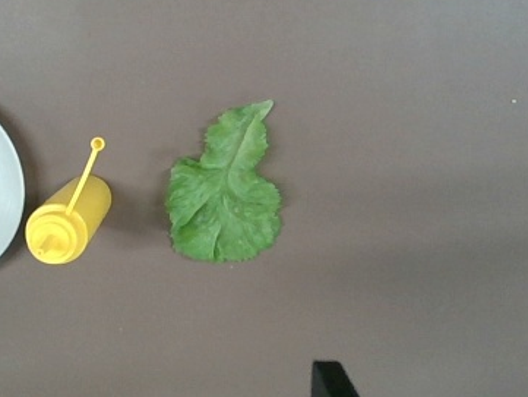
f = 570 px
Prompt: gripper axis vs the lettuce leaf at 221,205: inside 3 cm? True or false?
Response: False.

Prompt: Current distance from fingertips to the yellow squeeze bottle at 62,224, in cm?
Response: 26.4

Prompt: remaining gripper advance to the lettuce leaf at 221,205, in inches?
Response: 15.3

